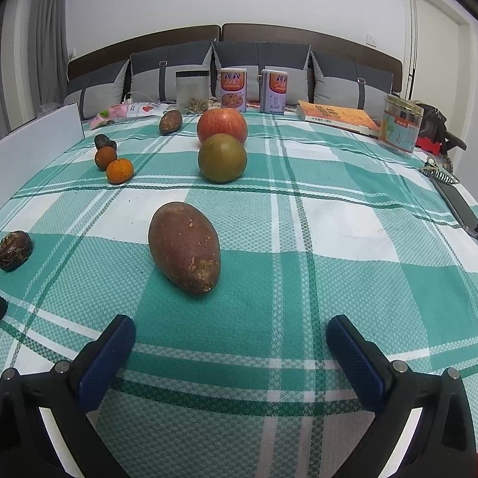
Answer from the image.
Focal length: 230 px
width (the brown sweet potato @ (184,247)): 37mm
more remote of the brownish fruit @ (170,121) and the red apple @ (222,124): the brownish fruit
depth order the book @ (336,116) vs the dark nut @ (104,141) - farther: the book
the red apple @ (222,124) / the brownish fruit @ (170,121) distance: 143mm
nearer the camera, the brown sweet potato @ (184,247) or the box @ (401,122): the brown sweet potato
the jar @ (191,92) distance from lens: 454mm
